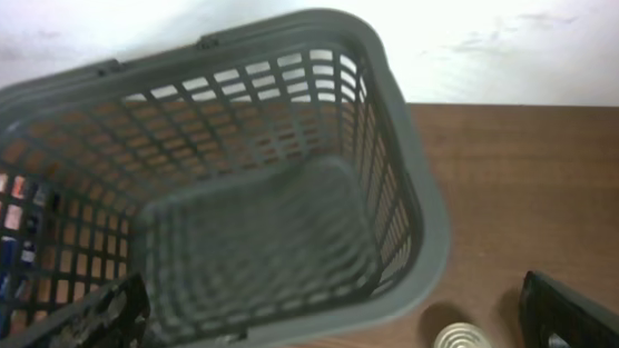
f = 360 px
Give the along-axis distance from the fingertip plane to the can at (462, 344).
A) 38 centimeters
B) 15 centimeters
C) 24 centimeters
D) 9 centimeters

C) 24 centimeters

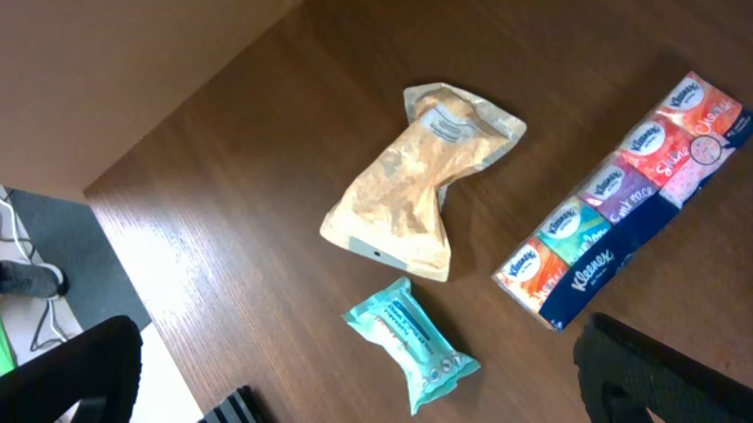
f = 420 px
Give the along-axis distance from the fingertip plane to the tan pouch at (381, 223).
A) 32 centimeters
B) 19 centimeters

A) 32 centimeters

